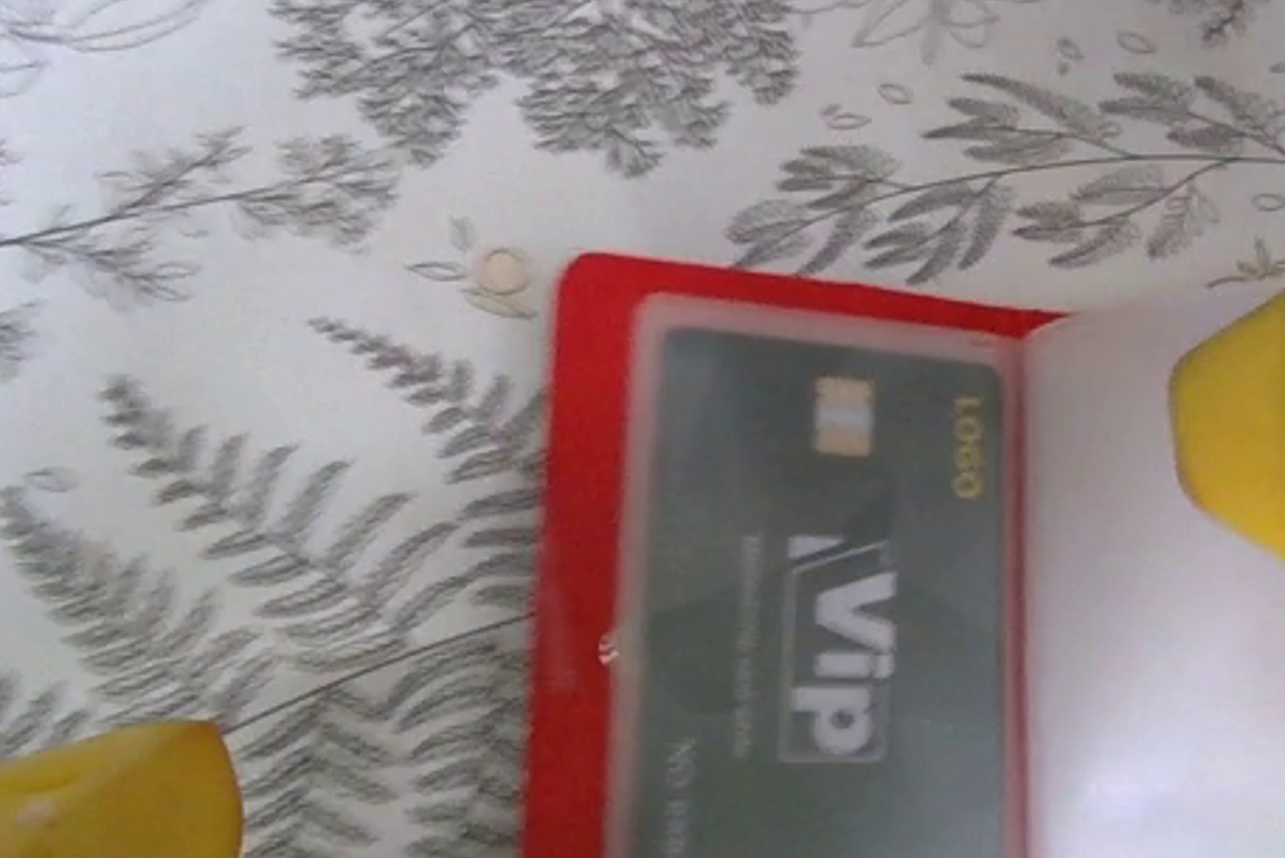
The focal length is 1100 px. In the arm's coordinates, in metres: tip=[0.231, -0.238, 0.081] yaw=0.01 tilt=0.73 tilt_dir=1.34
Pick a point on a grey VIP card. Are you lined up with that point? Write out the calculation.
Grey VIP card: at (811, 673)
Where the gripper would land if lowered vertically: (680, 725)
Error right in the picture ~ 0.018 m
Error up in the picture ~ 0.007 m
Picture right, in the arm's axes = (cos(yaw), sin(yaw)) = (cos(0.01), sin(0.01)) = (1.000, 0.010)
Picture up, in the arm's axes = (-sin(yaw), cos(yaw)) = (-0.010, 1.000)
Move = error right * picture right + error up * picture up = 0.018 * (1.000, 0.010) + 0.007 * (-0.010, 1.000) = (0.018, 0.007) m
New position = tip + move = (0.231, -0.238) + (0.018, 0.007) = (0.249, -0.231) m
Length of the move = sqrt(0.018**2 + 0.007**2) = 0.019 m
Lined up (within 0.02 m)? 0.019 < 0.02, so yes
